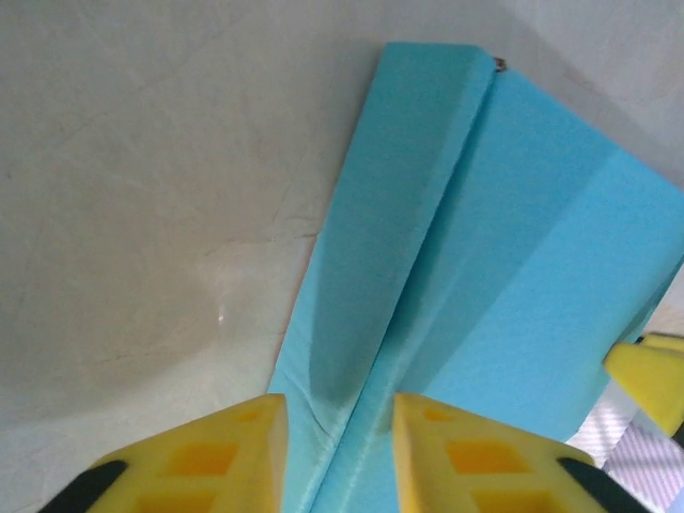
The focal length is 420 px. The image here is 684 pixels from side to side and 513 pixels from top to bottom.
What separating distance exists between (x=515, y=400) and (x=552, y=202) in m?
0.083

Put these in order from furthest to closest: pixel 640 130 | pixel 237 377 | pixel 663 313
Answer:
pixel 663 313 > pixel 640 130 > pixel 237 377

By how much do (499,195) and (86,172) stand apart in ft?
0.259

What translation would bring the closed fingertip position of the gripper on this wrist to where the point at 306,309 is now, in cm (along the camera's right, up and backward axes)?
(-0.8, 2.3, -1.1)

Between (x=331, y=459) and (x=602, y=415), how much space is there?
1.424 feet

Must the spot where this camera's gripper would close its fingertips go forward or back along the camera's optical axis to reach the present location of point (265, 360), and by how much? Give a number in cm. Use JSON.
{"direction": "forward", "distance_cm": 1.8}

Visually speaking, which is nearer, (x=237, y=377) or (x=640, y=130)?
(x=237, y=377)

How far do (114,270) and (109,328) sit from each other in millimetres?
13

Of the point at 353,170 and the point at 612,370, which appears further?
the point at 612,370

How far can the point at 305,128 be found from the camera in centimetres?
8.9

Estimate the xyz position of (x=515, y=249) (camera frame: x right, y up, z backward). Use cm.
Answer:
(4.5, 0.2, -10.4)

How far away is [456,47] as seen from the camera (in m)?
0.074

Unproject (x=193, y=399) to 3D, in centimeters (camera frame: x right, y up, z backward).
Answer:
(-3.5, -3.5, -10.2)

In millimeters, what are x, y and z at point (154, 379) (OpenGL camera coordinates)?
(-40, -27, -93)

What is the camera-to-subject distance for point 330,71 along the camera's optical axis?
86mm

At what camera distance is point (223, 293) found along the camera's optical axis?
0.094 metres

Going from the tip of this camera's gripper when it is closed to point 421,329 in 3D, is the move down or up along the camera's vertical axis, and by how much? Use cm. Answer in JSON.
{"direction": "up", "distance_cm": 1.9}

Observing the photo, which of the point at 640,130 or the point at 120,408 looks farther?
the point at 640,130

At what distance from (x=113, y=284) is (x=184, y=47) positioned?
0.045m

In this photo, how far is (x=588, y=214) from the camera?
0.399ft

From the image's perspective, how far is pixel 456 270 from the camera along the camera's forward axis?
3.63 inches

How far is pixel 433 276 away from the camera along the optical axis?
0.287 feet

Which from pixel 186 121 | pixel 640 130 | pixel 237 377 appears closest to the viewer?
pixel 186 121

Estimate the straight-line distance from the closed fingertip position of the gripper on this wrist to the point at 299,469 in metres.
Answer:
0.023

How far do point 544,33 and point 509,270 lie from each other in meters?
0.071

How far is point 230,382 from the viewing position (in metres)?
0.107

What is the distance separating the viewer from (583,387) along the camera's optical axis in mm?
207
